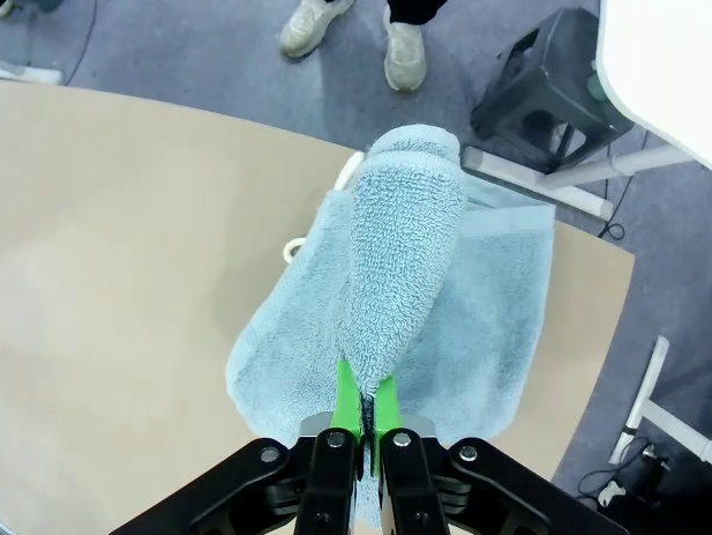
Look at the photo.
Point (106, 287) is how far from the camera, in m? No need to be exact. about 0.33 metres
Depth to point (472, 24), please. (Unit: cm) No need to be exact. about 115 centimetres
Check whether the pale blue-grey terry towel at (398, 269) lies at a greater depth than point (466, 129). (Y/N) N
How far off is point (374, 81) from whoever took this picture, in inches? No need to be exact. about 46 inches
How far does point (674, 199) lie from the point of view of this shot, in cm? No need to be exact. about 117 centimetres
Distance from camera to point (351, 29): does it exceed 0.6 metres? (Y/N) Y
